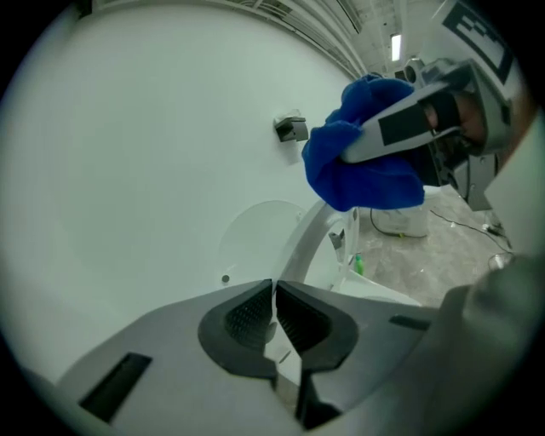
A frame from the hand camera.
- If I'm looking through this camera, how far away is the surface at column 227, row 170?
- Estimated at 0.499m.
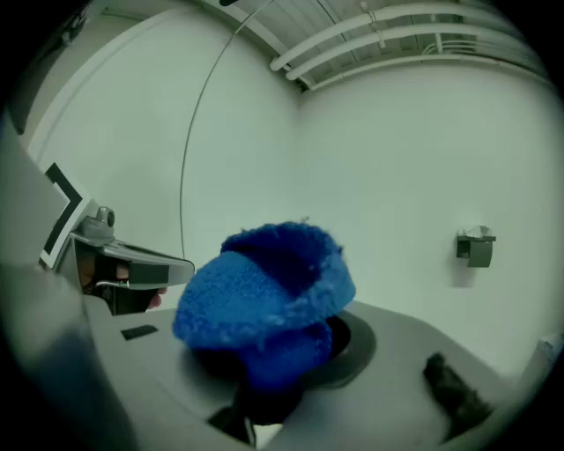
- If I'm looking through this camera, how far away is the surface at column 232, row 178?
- Estimated at 0.692m.
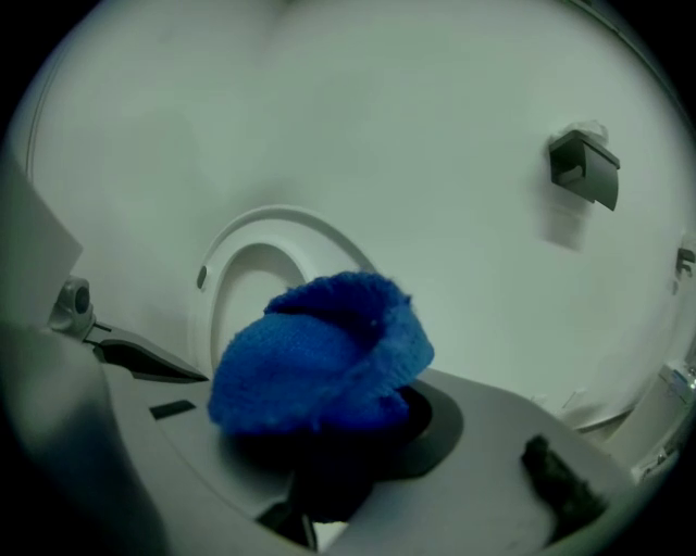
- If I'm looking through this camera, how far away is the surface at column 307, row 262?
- Estimated at 0.153m.
